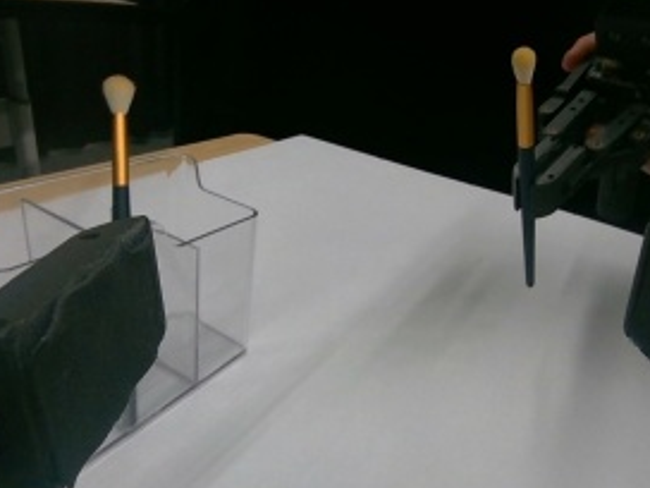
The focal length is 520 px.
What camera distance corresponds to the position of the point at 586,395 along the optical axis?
0.971 feet

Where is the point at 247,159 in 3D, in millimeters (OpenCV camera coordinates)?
(-90, -100, 624)

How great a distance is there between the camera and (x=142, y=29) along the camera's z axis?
243.7 cm

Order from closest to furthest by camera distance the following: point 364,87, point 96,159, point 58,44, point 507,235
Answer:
point 507,235
point 364,87
point 58,44
point 96,159

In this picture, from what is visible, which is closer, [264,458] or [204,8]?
[264,458]

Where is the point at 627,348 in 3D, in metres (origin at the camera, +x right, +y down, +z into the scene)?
(0.213, 0.073, 0.349)

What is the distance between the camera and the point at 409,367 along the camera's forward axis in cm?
30.4

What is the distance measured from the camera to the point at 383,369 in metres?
0.300

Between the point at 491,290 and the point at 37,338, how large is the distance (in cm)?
37.6

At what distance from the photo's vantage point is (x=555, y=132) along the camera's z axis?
283 millimetres

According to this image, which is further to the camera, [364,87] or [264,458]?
[364,87]

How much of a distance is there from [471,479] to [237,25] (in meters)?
1.398

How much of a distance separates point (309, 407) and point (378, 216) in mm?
278

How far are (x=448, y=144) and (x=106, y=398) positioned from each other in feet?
3.424

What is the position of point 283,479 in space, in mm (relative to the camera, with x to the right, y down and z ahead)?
(-18, 103, 224)

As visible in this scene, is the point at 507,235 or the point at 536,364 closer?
the point at 536,364

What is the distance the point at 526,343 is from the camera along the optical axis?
0.339 m

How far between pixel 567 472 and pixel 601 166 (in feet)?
0.518

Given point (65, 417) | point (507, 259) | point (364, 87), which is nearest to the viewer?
point (65, 417)

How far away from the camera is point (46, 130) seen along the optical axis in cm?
224.9

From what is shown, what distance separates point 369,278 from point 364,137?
0.855m

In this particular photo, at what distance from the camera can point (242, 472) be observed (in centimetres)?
22.5

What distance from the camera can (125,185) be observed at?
249 millimetres
